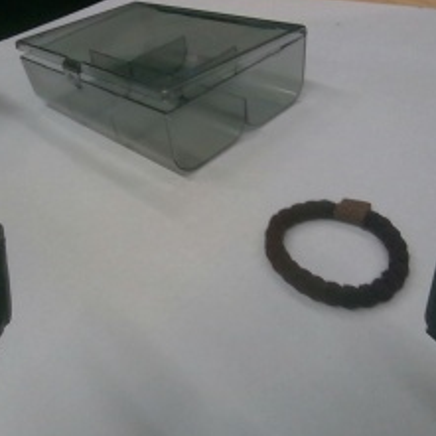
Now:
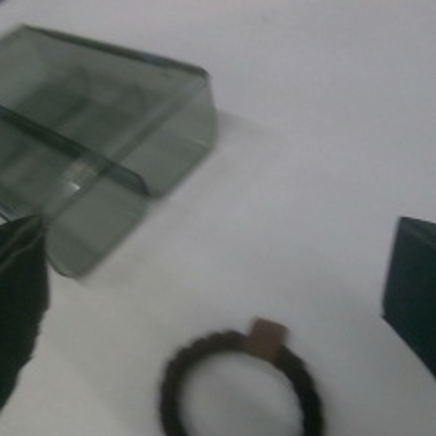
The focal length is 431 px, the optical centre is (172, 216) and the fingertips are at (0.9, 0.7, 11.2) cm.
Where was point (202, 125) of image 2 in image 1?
[295, 71]
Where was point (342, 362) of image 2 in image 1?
[421, 224]
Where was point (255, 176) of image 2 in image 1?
[336, 118]
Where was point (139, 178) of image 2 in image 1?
[243, 100]
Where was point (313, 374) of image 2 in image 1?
[399, 228]
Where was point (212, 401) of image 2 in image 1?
[308, 248]
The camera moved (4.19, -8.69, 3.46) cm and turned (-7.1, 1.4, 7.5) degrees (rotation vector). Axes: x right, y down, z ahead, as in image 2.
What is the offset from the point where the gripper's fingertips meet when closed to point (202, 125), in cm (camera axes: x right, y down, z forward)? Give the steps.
In image 1: (295, 71)
Lens distortion: small
Corrected for the turn = (295, 71) rotated by (7.1, -1.4, -7.5) degrees = (266, -5)
Shift in y = -5 - 125 = -130 px
Pixels from centre = -5 - 216 = -221 px
Depth = (focal length · move down - pixels from centre · move ahead) / shift = (431 · (-8.69) - (-221) · 3.46) / (-130) = (-3745.39 - (-764.66)) / (-130) = -2980.73 / (-130) = 22.9 cm
Right of the camera = (x - centre x) · depth / focal length = (202 - 172) · 22.9 / 431 = 1.6 cm
Down from the camera = (y - centre y) · depth / focal length = (125 - 216) · 22.9 / 431 = -4.8 cm
Offset = (right, down, depth) - fingertips = (1.6, -4.8, 22.9) - (0.9, 0.7, 11.2) = (0.7, -5.5, 11.7) cm
Would closing now pinch that exact spot? no
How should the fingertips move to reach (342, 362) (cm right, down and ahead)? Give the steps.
In image 1: (421, 224)
Lens distortion: small
Corrected for the turn = (421, 224) rotated by (7.1, -1.4, -7.5) degrees = (405, 139)
Shift in y = 139 - 362 = -223 px
Pixels from centre = 139 - 216 = -77 px
Depth = (focal length · move down - pixels from centre · move ahead) / shift = (431 · (-8.69) - (-77) · 3.46) / (-223) = (-3745.39 - (-266.42)) / (-223) = -3478.97 / (-223) = 15.6 cm
Right of the camera = (x - centre x) · depth / focal length = (342 - 172) · 15.6 / 431 = 6.2 cm
Down from the camera = (y - centre y) · depth / focal length = (362 - 216) · 15.6 / 431 = 5.3 cm
Offset = (right, down, depth) - fingertips = (6.2, 5.3, 15.6) - (0.9, 0.7, 11.2) = (5.3, 4.6, 4.4) cm
Would closing now pinch that exact spot? no
